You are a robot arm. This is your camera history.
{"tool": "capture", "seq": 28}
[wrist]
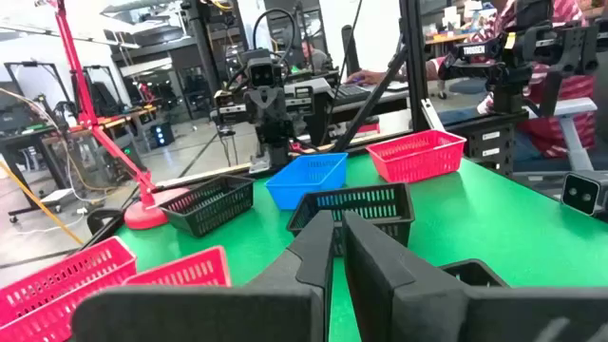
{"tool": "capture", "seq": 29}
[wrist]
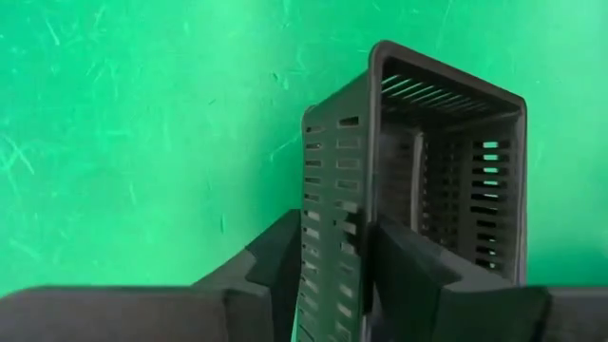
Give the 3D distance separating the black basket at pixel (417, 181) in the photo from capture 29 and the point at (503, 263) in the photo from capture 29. 7 cm
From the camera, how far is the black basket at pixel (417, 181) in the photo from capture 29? 21 cm
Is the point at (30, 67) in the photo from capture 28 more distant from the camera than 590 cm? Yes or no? No
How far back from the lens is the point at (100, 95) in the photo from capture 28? 467 cm
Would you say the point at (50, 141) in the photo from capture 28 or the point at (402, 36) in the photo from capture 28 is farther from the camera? The point at (50, 141) in the photo from capture 28
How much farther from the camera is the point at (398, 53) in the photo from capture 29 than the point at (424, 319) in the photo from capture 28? 6 cm
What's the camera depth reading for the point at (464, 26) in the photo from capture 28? 480 cm
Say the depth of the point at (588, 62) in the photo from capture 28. 59 cm
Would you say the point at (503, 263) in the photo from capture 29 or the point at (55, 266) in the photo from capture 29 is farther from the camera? The point at (55, 266) in the photo from capture 29
